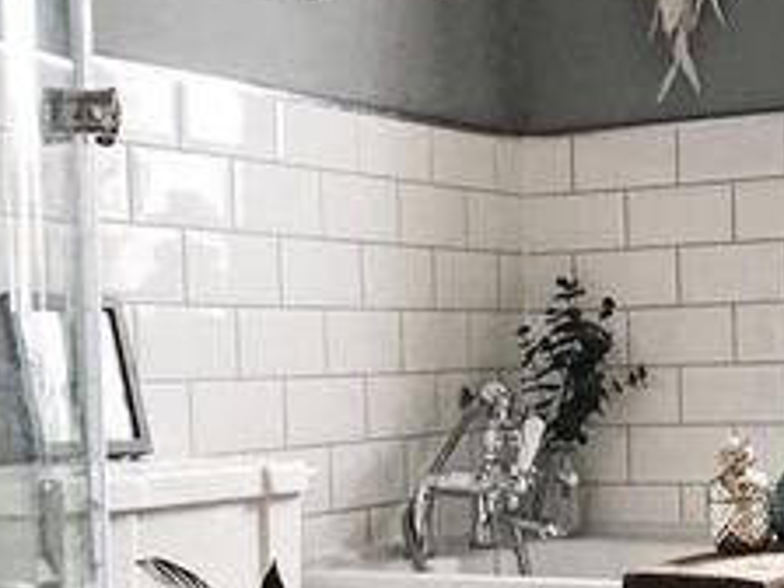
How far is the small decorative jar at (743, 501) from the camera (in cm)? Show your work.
Endpoints: (738, 434), (738, 553)
Actual size: about 20.0 cm
Size in the image = 553 - 434 = 119 px
Focal length: about 1880 px
Depth = focal length * actual size / size in the image = 1880 * 20.0 / 119 = 316.0 cm
